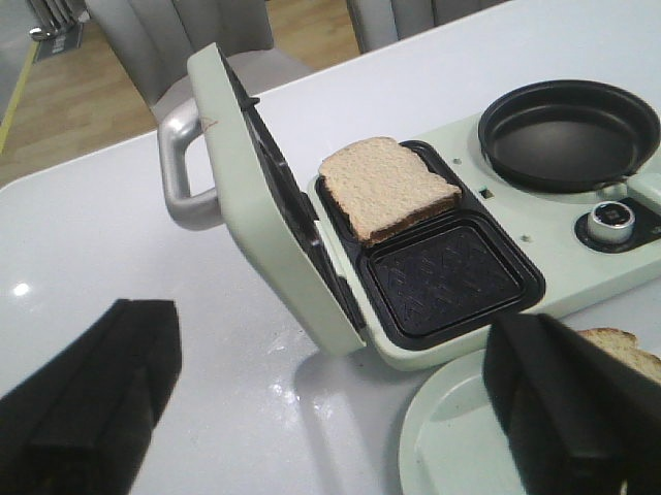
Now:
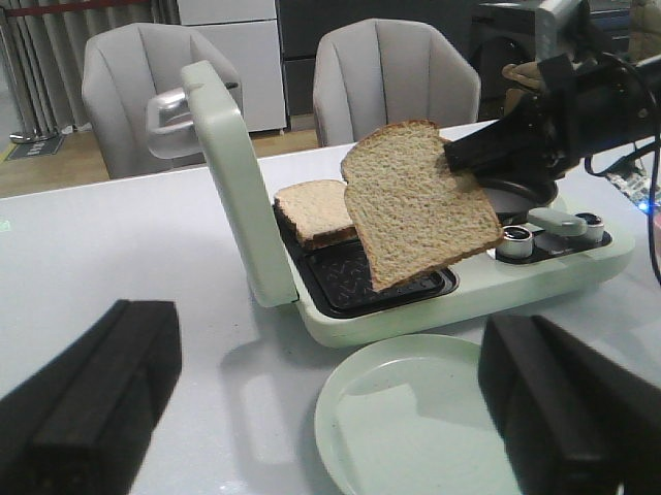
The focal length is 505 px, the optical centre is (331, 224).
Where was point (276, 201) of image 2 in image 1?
[322, 180]
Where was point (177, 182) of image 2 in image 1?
hidden
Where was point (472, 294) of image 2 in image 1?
[561, 299]
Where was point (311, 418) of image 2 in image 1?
[394, 449]
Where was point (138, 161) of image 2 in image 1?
[164, 69]
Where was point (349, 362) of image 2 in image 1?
[427, 387]
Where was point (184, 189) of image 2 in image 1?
hidden
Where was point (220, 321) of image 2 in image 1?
[284, 324]
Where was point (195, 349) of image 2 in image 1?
[265, 362]
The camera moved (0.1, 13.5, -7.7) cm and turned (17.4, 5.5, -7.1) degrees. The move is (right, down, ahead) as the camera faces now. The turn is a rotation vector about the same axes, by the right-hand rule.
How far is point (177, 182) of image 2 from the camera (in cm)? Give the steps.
In image 1: hidden, so can't triangulate
Depth ≈ 85.8 cm
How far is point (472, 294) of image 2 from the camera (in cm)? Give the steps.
In image 1: (561, 299)
Lens distortion: small
Without the rotation = (561, 299) rotated by (-17.4, -5.5, 7.1) degrees = (504, 490)
Shift in y = 490 - 294 = 196 px
Pixels from centre = 490 - 224 = 266 px
Depth = (focal length * move down - pixels from centre * move ahead) / shift = (505 * 13.5 - 266 * (-7.7)) / 196 = (6817.5 - (-2048.2)) / 196 = 8865.7 / 196 = 45.2 cm
